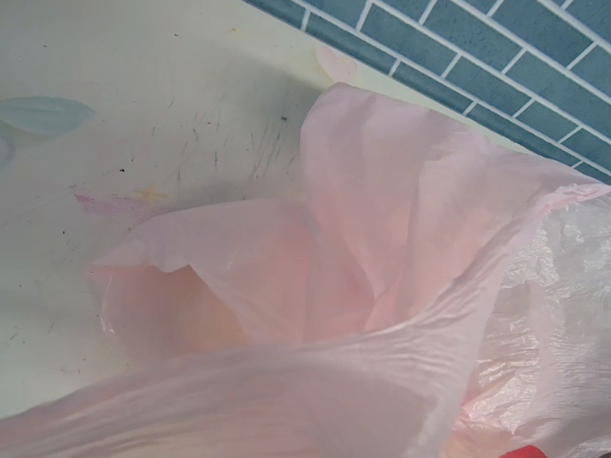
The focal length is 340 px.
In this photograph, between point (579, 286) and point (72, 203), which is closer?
point (579, 286)

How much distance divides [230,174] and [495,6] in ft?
1.134

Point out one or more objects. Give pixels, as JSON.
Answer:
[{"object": "bag", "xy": [396, 215]}]

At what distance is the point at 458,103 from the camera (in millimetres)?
496

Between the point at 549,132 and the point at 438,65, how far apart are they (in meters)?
0.208

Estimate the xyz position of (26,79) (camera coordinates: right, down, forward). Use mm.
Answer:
(-216, -106, 317)

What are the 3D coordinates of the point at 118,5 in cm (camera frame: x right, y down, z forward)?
(-17.0, -19.0, 37.6)

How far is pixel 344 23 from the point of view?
1.479 feet

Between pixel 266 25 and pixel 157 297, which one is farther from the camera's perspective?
pixel 266 25

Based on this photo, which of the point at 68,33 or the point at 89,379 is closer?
the point at 89,379

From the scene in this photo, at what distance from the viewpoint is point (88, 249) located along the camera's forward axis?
0.890ft

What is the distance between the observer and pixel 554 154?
529 millimetres

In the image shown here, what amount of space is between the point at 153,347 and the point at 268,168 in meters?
0.179

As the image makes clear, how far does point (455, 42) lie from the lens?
43.9 cm

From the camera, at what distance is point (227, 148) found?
34.4 cm

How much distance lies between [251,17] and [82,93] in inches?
7.56

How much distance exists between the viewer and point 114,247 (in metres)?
0.276

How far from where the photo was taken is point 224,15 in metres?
0.407
